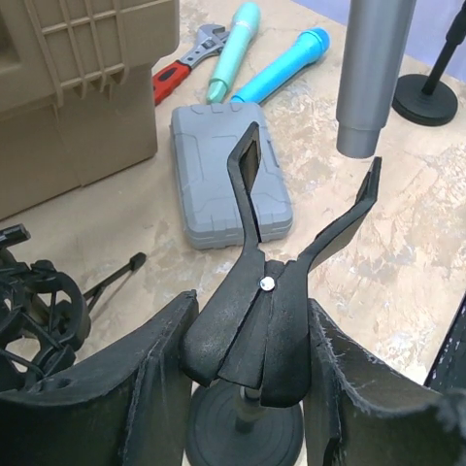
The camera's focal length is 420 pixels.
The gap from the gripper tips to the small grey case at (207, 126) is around 40.9 centimetres.
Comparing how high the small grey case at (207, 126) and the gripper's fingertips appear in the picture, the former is higher.
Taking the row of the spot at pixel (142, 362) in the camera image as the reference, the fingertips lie above it.
